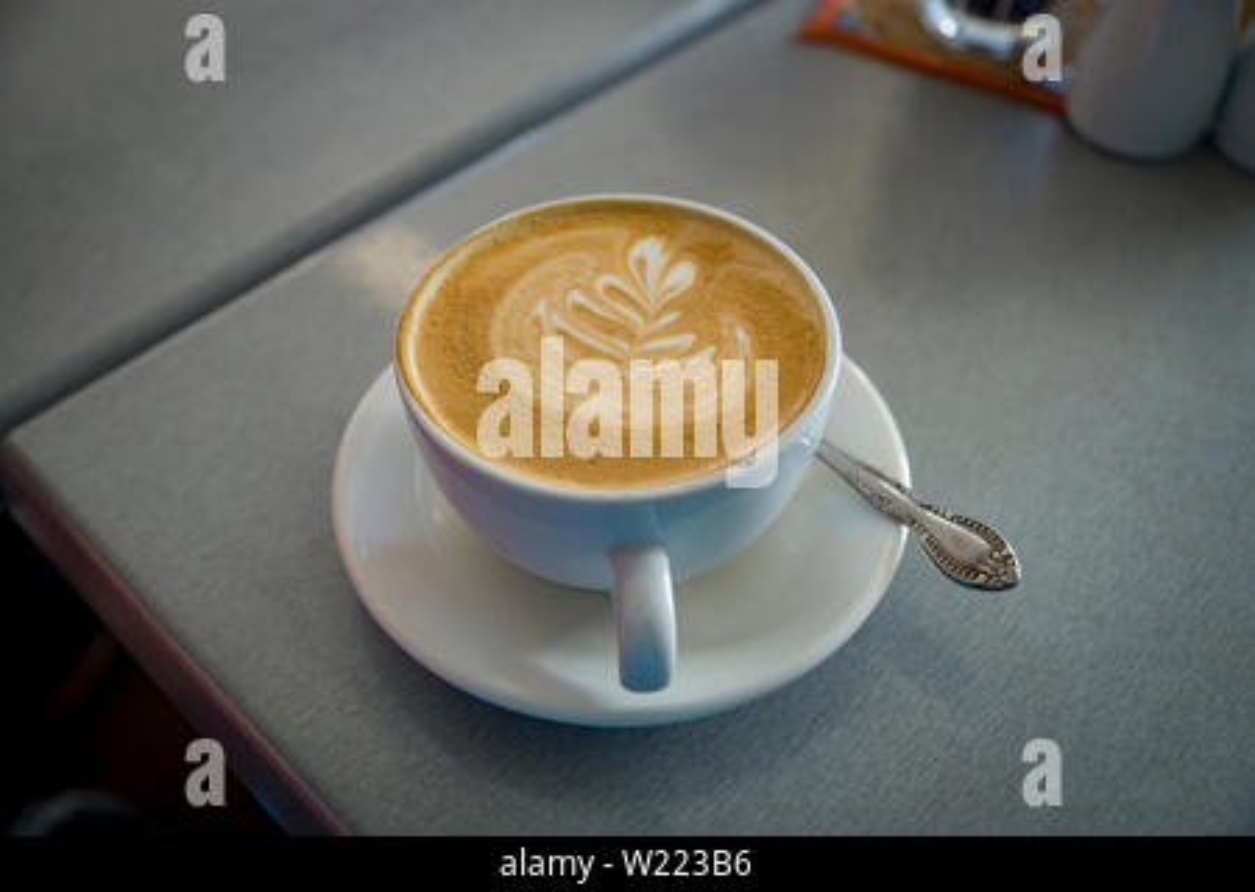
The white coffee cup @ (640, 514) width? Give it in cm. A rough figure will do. 12
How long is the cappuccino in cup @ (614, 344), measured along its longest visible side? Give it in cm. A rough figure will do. 12
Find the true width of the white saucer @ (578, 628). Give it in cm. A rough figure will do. 14
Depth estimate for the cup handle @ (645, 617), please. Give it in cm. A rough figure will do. 34
